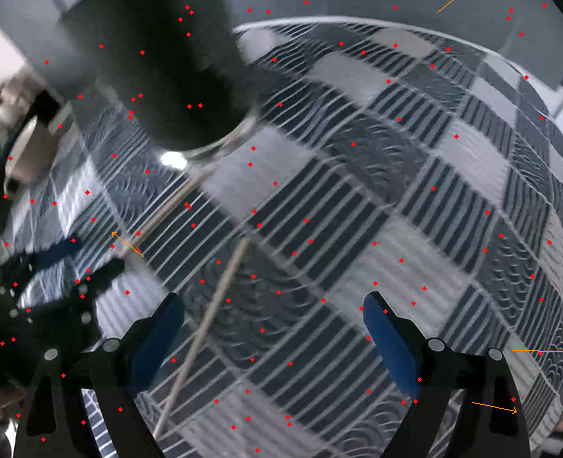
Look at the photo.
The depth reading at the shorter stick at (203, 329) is 14 centimeters.
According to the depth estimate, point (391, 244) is 15 centimeters from the camera.
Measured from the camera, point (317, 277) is 15 centimeters away.
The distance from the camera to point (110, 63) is 9 centimeters.
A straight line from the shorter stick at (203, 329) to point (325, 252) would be 10 centimeters long.
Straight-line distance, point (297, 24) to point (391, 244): 33 centimeters.
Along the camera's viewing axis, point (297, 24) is 26 centimeters out.
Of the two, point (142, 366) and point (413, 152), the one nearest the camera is point (142, 366).
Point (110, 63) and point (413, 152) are 23 centimeters apart.
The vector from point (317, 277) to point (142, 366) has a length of 11 centimeters.
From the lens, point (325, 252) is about 15 centimeters away.
